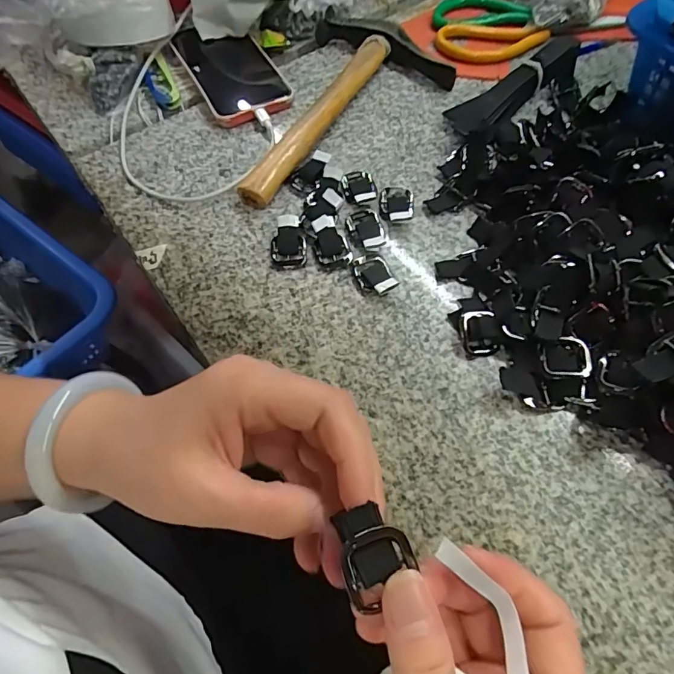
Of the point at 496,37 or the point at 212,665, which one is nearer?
the point at 212,665

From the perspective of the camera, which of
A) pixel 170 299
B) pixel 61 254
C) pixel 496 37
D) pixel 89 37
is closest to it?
pixel 170 299

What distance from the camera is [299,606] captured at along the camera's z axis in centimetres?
35.6

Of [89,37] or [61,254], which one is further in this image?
[61,254]

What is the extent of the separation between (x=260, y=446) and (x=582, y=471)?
0.606ft

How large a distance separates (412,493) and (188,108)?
388 mm

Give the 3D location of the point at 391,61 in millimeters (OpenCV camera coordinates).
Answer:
(52, -262, 450)

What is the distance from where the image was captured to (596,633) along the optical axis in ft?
0.76

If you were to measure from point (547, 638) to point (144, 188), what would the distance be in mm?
392

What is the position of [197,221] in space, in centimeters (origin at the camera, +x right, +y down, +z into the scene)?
(-10.8, -9.0, 36.8)

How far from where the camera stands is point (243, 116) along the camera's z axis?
41.7 cm

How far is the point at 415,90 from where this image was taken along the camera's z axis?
1.436 feet

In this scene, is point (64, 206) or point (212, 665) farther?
point (64, 206)

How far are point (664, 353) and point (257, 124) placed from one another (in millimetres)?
357

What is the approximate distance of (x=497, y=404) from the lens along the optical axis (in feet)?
0.95

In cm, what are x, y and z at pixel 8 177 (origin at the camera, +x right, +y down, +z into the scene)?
(-98.5, -47.8, 142.0)

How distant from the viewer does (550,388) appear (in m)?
0.28

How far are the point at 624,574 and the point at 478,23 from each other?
0.49 m

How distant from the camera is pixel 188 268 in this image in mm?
346

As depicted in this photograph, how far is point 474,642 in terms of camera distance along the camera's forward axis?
0.610ft

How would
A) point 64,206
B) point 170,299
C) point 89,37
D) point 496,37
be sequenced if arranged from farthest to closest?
point 64,206 > point 496,37 > point 89,37 > point 170,299

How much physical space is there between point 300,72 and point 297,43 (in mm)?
47

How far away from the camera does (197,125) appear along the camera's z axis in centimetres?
42.4
